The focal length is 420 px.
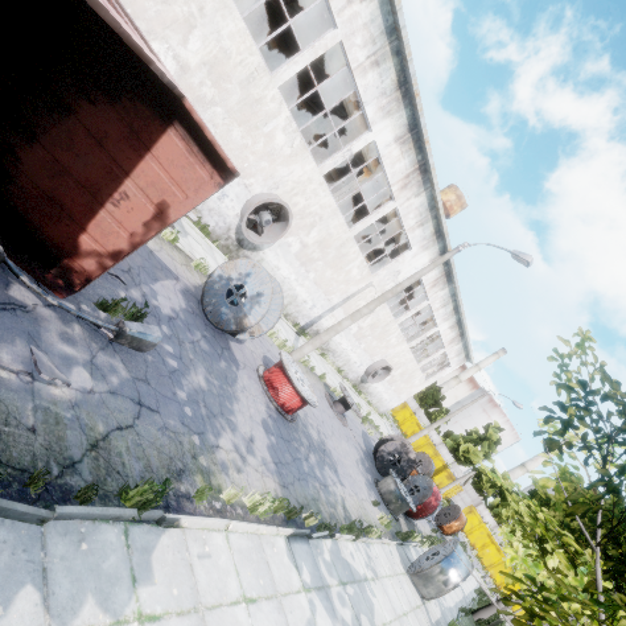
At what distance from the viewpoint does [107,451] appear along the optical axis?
5082 mm

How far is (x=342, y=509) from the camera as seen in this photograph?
12.0 m

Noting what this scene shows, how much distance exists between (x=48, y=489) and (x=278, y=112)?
1448cm

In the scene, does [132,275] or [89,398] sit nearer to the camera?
[89,398]

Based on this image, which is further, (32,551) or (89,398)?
(89,398)

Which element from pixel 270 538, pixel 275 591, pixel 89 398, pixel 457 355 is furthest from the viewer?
pixel 457 355

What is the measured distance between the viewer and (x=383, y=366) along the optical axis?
1233 inches

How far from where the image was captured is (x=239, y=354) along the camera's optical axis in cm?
1217

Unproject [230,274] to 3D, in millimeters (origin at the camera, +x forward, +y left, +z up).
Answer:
(11602, 2234, 1021)

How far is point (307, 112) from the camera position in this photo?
3247 cm

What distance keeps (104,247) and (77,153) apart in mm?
1271

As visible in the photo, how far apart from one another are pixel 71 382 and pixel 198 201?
2967 millimetres

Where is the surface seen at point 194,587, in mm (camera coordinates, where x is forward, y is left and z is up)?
(4938, 1429, -3331)

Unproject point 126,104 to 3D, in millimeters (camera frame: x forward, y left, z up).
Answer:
(5335, 2269, 2510)

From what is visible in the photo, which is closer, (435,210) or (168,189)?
(168,189)

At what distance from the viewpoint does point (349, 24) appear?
1443 cm

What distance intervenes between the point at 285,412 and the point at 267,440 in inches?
99.4

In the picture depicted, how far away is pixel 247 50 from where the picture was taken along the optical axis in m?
13.7

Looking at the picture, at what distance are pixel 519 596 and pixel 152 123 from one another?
21.0ft

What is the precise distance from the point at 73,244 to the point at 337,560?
8.36 metres

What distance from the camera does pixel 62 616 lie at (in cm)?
342

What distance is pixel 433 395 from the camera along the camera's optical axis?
63.3 meters

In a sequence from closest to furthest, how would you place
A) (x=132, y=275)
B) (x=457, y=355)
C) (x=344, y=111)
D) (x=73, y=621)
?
(x=73, y=621) < (x=132, y=275) < (x=344, y=111) < (x=457, y=355)
